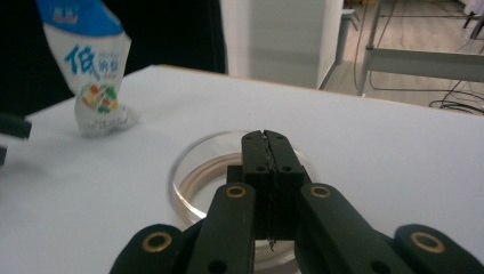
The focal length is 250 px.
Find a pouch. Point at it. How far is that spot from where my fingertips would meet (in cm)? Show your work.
Where the fingertips would meet: pixel (261, 151), depth ≈ 11.2 cm
Pouch: pixel (94, 69), depth ≈ 32.5 cm
Ahead = object depth - fingertip depth = 32.5 - 11.2 = 21.3 cm
Right of the fingertips ≈ -20.3 cm
Down from the fingertips ≈ -9.6 cm
Distance = √(ahead² + right² + down²) = √(21.3² + (-20.3)² + (-9.6)²) = 31.0 cm
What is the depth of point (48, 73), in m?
0.931
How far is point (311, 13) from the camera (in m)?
1.540
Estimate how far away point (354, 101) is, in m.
0.420
